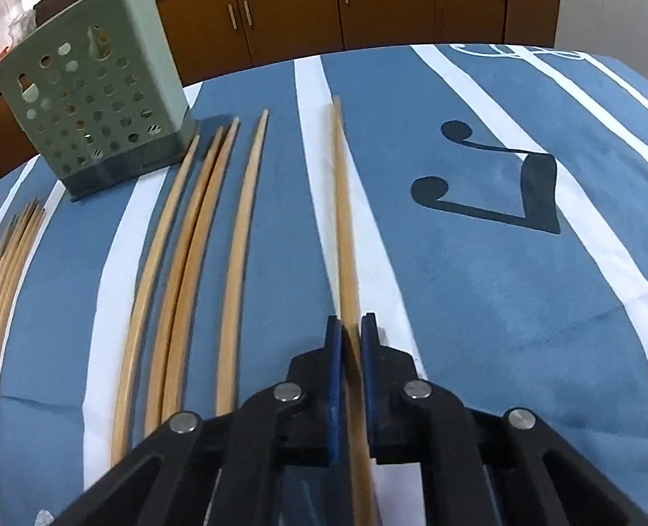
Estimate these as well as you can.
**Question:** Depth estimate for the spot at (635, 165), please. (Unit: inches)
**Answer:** 6.4

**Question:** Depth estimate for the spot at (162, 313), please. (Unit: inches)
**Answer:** 5.7

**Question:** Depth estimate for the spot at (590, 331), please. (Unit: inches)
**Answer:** 4.3

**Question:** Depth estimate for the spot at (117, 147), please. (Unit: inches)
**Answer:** 8.1

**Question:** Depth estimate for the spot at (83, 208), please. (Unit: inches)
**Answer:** 8.6

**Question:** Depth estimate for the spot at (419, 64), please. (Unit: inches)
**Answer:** 11.0

